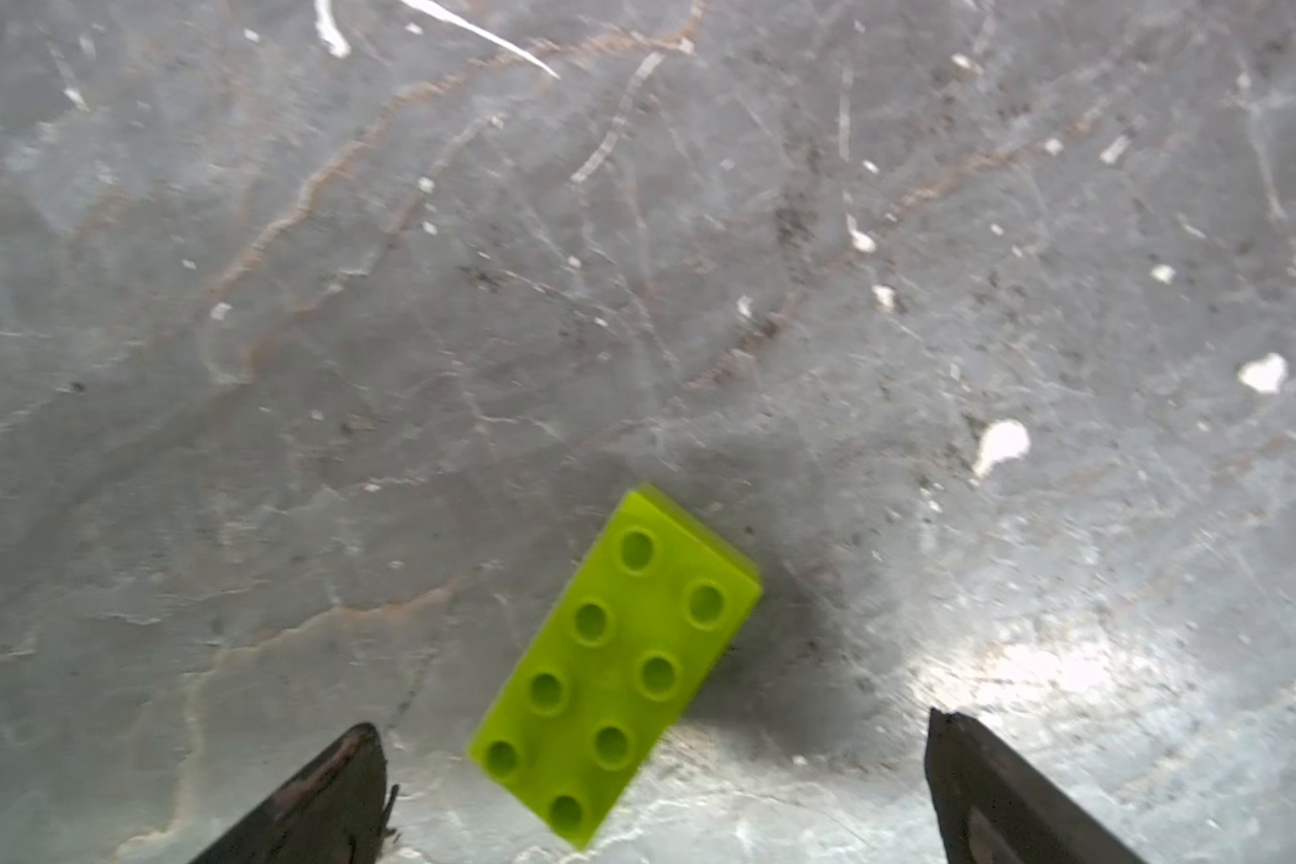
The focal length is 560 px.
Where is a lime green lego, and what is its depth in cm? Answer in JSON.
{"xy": [660, 597], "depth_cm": 11.0}
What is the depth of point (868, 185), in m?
0.12
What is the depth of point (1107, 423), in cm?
11.8
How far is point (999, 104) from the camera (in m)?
0.12
